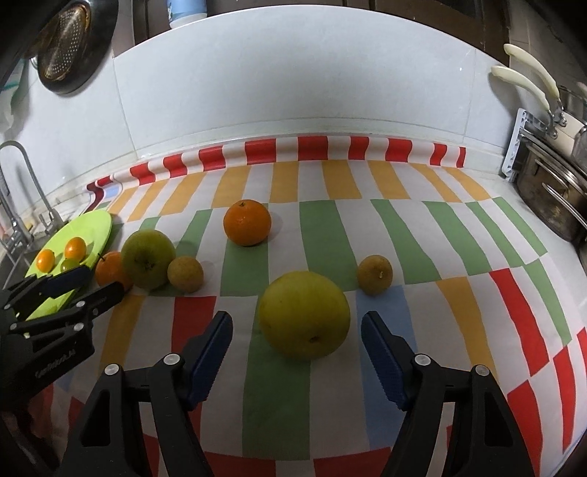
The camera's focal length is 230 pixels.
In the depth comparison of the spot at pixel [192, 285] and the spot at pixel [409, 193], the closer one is the spot at pixel [192, 285].
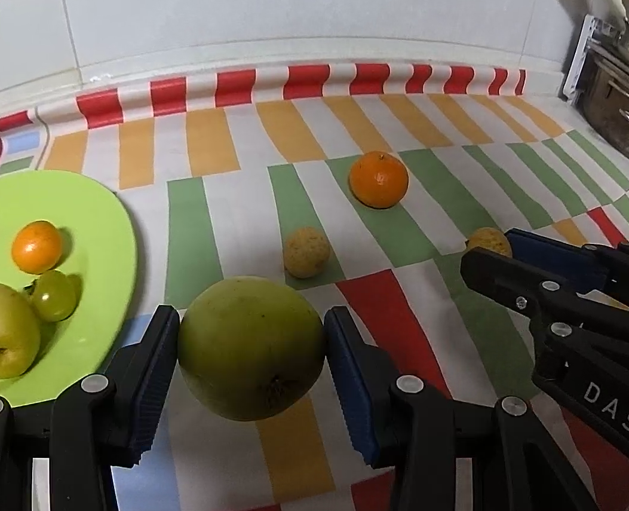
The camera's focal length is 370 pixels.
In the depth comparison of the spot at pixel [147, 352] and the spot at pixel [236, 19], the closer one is the spot at pixel [147, 352].
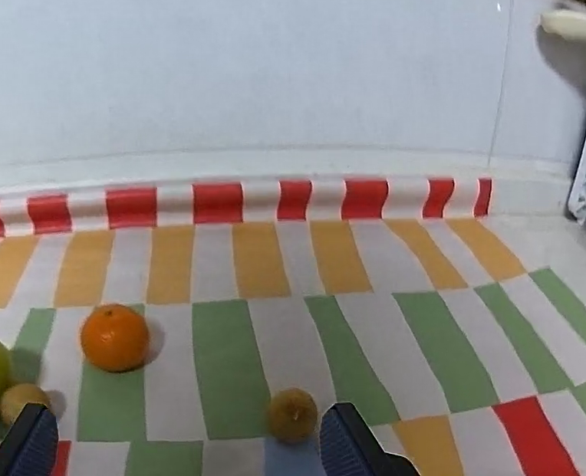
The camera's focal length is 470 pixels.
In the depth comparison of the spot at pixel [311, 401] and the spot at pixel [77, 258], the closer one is the spot at pixel [311, 401].
